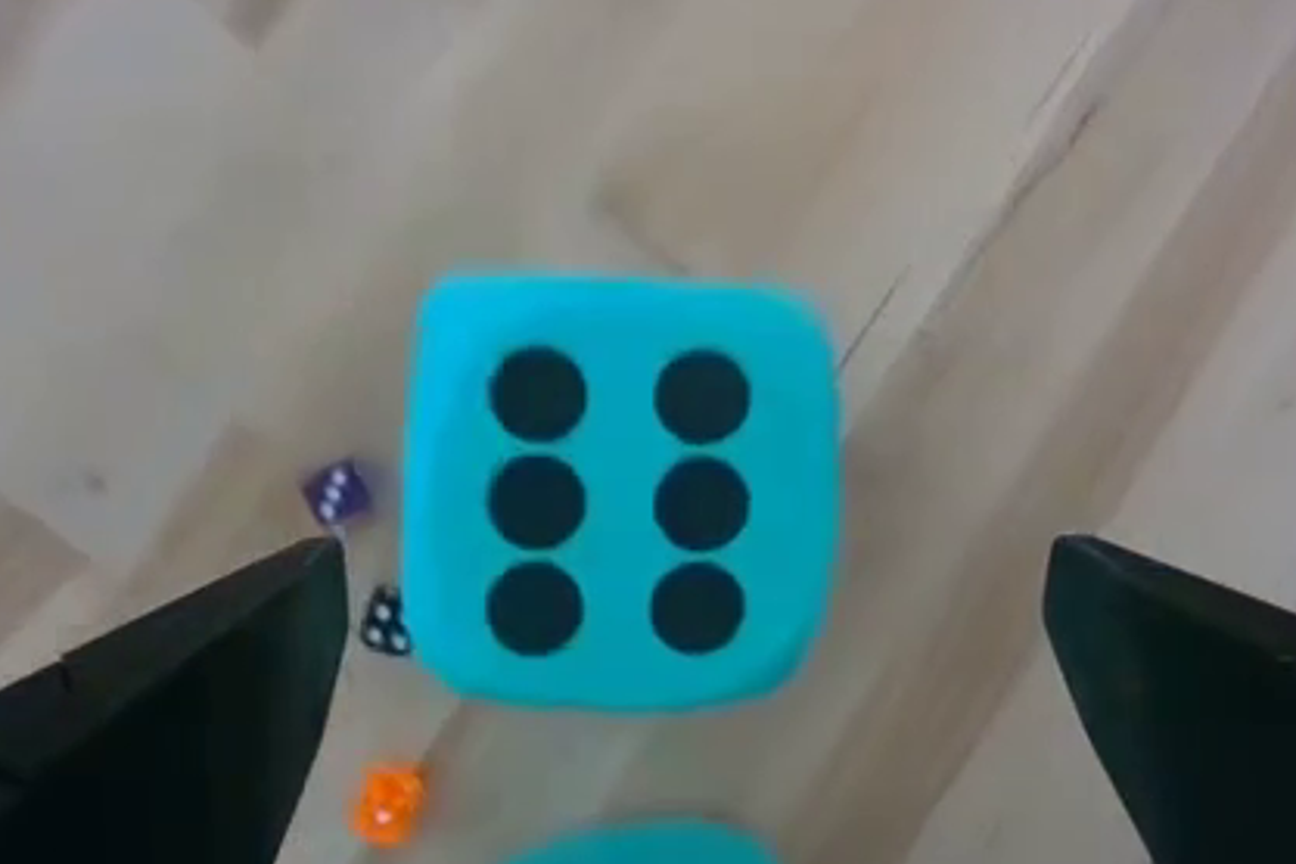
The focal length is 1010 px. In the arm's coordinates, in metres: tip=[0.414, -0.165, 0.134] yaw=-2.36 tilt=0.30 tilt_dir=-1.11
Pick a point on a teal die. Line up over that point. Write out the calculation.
Teal die: pixel (620, 445)
Where the gripper would land: (632, 480)
Error right in the image ≈ -0.002 m
Error up in the image ≈ 0.006 m
Image right, in the arm's axes = (cos(yaw), sin(yaw)) = (cos(-2.36), sin(-2.36)) = (-0.710, -0.704)
Image up, in the arm's axes = (-sin(yaw), cos(yaw)) = (0.704, -0.710)
Move = error right · image right + error up · image up = -0.002 · (-0.710, -0.704) + 0.006 · (0.704, -0.710) = (0.006, -0.003) m
New position = tip + move = (0.414, -0.165) + (0.006, -0.003) = (0.420, -0.168) m
Length of the move = √(0.006² + (-0.003)²) = 0.007 m
Already lined up (within 0.02 m)? 0.007 < 0.02, so yes
